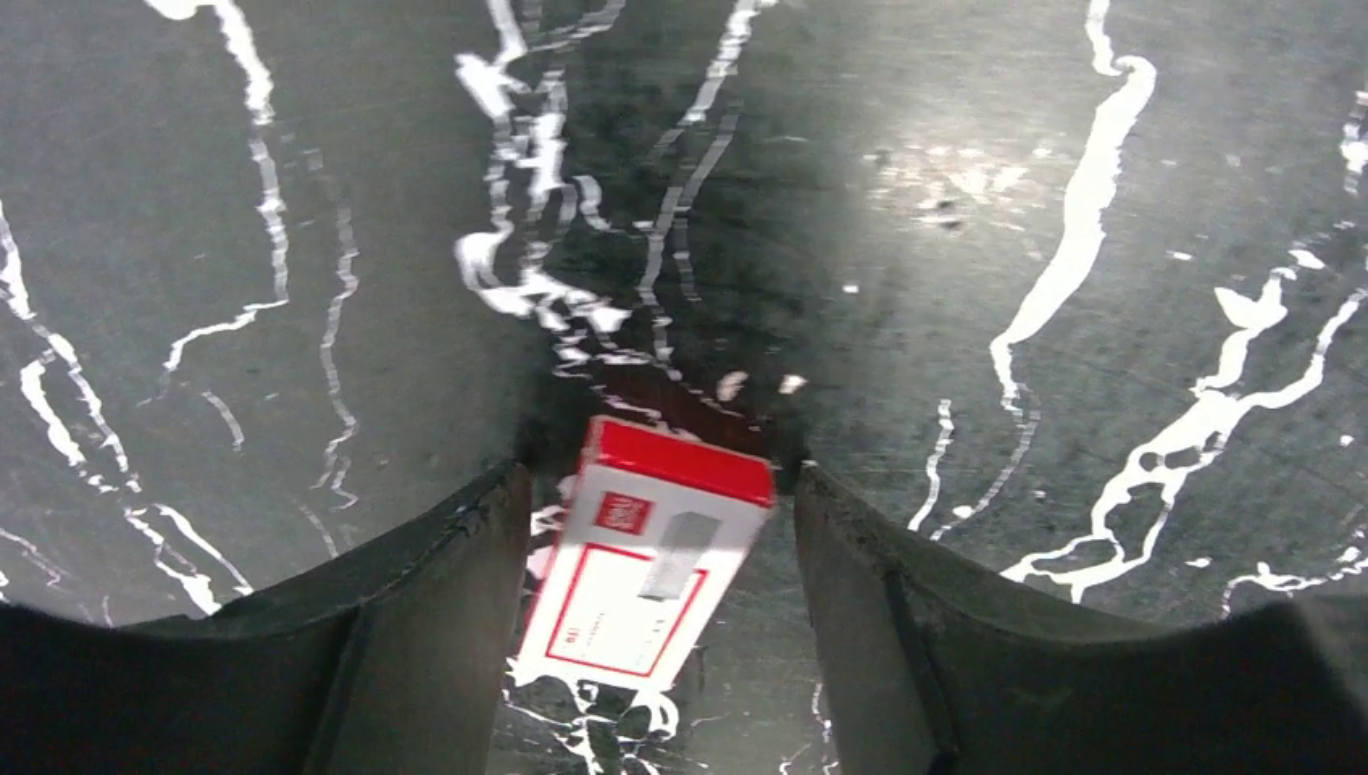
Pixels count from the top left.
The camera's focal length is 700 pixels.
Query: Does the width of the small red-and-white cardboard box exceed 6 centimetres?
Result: nope
